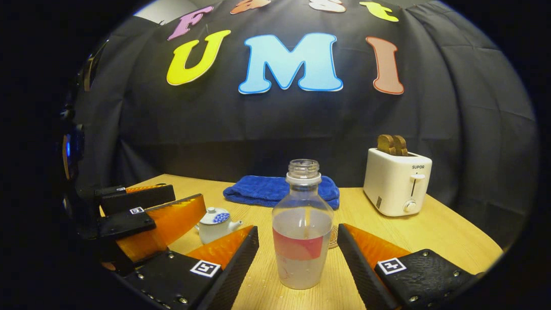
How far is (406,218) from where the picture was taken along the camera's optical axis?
26.2cm

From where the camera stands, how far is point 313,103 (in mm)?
488

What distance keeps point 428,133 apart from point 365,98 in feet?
1.051

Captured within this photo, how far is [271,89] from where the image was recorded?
500 millimetres

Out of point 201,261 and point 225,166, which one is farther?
point 225,166

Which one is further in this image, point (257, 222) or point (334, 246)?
point (257, 222)

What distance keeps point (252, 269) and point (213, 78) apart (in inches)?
25.96

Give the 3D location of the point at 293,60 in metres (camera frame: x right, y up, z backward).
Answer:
(0.049, 0.373, -0.471)

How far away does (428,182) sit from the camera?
0.786 ft

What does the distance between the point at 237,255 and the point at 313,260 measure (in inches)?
2.90

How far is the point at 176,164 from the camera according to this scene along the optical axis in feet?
2.122

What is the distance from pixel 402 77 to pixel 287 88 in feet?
1.531

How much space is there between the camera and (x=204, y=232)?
0.221 meters

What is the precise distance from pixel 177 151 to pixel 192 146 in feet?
0.344

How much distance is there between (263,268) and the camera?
187mm

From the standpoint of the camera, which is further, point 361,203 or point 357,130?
point 357,130

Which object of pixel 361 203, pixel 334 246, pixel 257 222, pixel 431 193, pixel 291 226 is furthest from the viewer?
pixel 431 193

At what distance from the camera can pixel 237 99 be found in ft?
1.721

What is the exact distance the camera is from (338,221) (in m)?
0.318

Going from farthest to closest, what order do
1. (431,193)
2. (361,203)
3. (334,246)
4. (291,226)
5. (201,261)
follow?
(431,193) > (361,203) > (334,246) > (291,226) > (201,261)

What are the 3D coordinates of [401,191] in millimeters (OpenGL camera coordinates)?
(268, -88, -260)

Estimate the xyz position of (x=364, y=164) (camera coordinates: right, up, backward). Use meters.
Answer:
(0.308, -0.035, -0.499)

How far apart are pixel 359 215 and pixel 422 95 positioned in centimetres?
59.8
